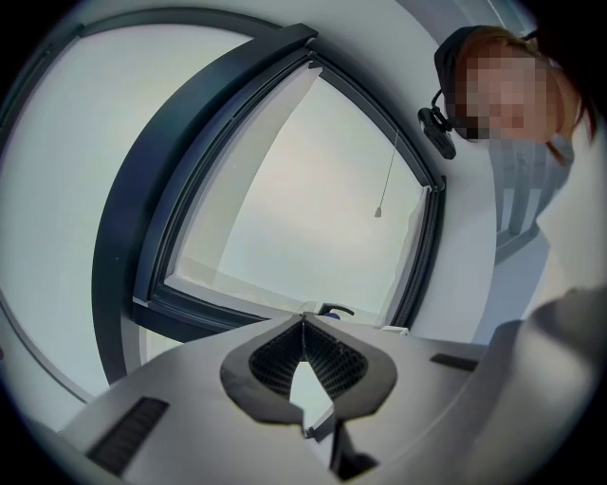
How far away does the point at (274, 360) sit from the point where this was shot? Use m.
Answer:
0.070 m.
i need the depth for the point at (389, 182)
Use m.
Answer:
0.479 m.
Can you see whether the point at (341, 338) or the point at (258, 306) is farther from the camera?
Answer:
The point at (258, 306).
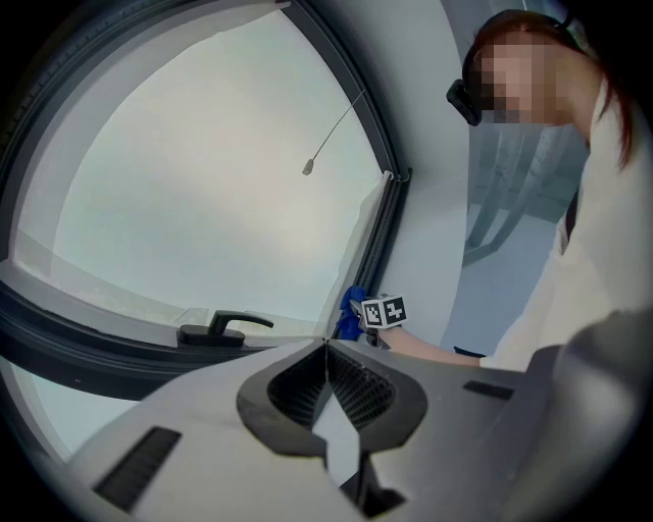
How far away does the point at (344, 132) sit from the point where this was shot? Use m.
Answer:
0.378 m.
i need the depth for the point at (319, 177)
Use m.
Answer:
0.360 m.
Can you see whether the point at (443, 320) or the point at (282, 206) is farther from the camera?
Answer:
The point at (443, 320).
